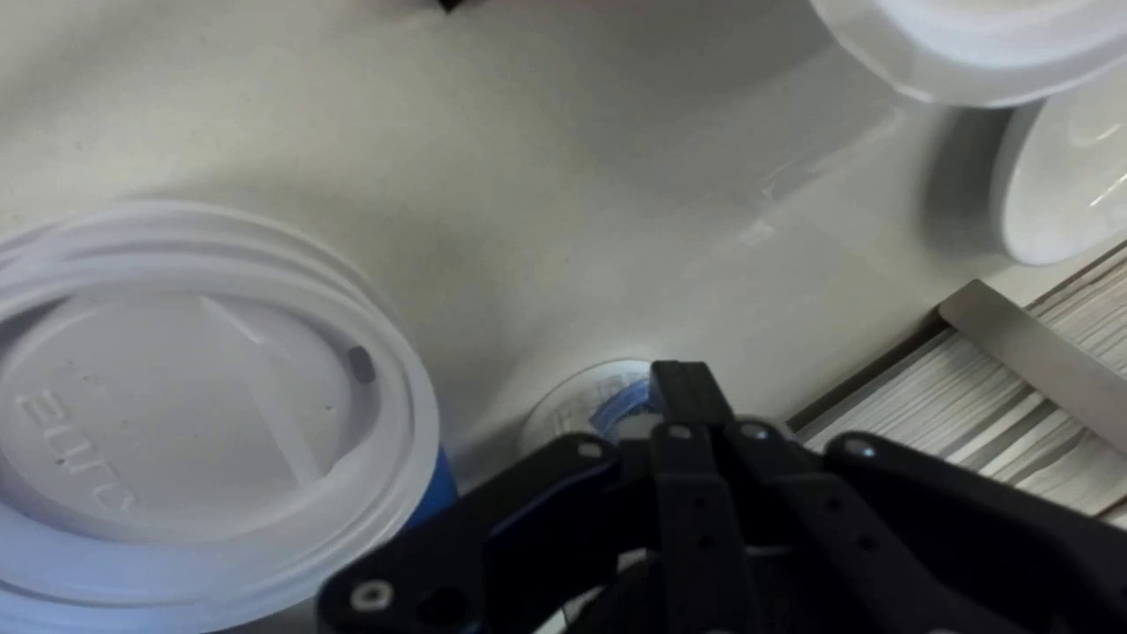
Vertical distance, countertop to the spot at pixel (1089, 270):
0 cm
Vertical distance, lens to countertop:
13 cm
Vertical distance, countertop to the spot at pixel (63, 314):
2 cm
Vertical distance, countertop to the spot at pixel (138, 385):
2 cm
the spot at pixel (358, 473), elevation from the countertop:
3 cm
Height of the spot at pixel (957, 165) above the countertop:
0 cm
